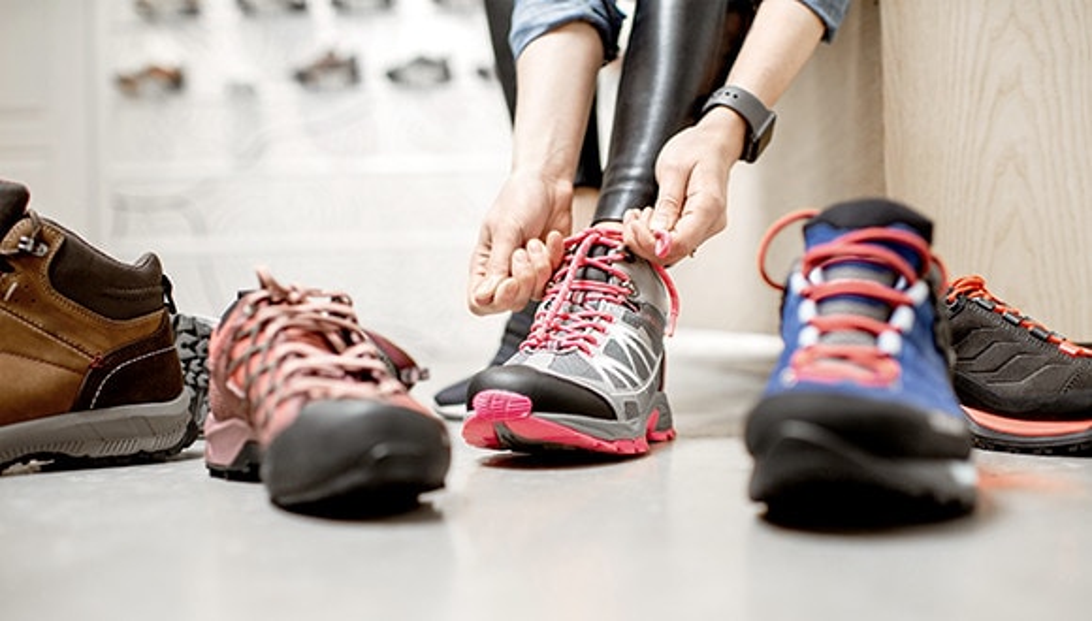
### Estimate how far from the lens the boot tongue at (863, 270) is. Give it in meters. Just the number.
0.774

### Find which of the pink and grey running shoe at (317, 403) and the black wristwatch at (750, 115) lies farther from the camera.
black wristwatch

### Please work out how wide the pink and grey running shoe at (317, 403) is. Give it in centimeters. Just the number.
9.3

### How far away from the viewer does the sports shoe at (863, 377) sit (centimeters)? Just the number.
72.9

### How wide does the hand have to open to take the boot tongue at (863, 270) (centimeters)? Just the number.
7.3

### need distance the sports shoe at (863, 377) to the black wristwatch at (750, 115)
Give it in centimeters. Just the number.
41.5

